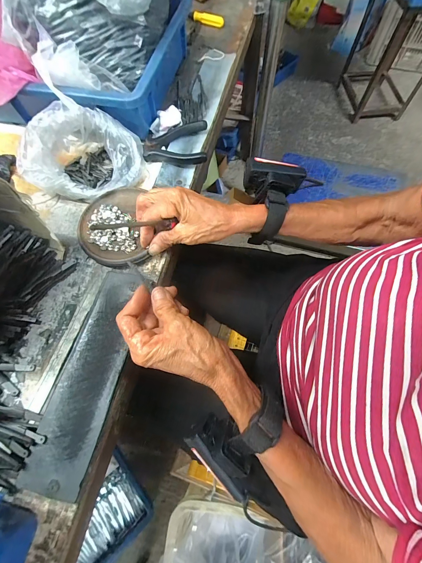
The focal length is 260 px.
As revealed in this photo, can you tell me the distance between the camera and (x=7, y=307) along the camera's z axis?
289 millimetres

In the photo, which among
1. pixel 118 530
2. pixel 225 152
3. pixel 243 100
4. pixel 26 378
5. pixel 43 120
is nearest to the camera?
pixel 26 378

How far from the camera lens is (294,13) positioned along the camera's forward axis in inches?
62.93

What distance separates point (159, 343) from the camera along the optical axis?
0.224 meters

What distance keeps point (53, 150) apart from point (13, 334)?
0.809ft

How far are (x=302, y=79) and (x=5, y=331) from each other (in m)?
1.830

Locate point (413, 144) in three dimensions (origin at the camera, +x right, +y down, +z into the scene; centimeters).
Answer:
(98.1, -66.5, 126.1)

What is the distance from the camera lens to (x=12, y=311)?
290 millimetres

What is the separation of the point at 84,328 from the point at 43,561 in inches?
7.55

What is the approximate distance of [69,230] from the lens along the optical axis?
0.350m

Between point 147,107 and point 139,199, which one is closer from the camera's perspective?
point 139,199

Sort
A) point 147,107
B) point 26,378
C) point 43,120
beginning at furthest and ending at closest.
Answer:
point 147,107, point 43,120, point 26,378

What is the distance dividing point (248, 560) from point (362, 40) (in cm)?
229.0

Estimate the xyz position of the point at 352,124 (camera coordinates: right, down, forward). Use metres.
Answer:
(0.714, -0.793, 1.315)

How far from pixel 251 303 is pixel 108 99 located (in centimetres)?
35.0

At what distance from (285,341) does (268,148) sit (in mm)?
1177

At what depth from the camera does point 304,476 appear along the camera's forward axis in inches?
8.34

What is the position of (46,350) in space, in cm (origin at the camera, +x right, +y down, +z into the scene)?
(-18.1, 7.6, 28.5)

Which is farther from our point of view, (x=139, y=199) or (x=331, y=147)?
(x=331, y=147)

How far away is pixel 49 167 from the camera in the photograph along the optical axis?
1.145 ft

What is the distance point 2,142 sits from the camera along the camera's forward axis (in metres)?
0.418

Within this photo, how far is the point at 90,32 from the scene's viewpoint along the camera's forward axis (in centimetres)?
35.5
